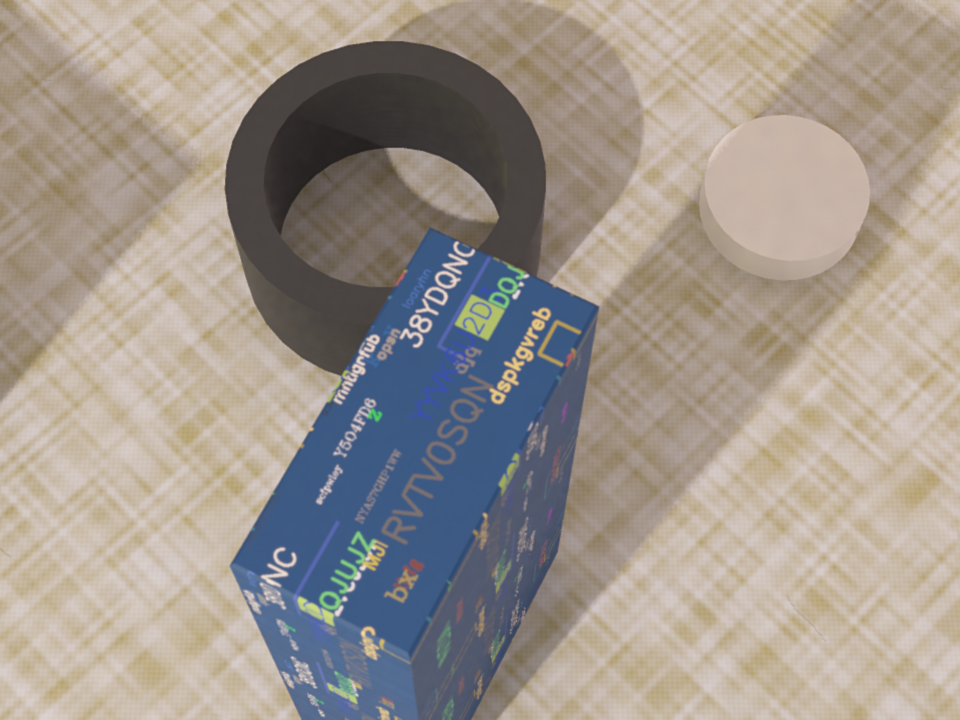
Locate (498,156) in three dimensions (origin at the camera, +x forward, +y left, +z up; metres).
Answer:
(0.547, -0.006, 0.065)

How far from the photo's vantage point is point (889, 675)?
0.521m

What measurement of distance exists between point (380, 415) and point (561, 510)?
0.469ft

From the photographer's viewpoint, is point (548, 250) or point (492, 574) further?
point (548, 250)

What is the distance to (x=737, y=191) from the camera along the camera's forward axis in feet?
1.864

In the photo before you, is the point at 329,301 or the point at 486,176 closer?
the point at 329,301

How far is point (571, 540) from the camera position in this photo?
1.761 ft

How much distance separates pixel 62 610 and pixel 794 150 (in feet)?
0.923

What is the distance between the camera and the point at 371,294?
516 millimetres

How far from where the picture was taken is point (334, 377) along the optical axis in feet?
1.830

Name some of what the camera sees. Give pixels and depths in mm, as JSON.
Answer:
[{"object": "box", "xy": [424, 494], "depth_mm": 347}]

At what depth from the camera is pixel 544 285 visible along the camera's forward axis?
0.365 metres

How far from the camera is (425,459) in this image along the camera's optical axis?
34.9cm

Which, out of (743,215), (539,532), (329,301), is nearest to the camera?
(539,532)

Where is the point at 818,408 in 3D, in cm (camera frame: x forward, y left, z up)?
(55.5, -11.0, -1.6)

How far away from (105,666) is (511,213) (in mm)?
186

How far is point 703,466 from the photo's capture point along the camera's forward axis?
1.793 ft

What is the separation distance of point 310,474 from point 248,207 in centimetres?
19.6
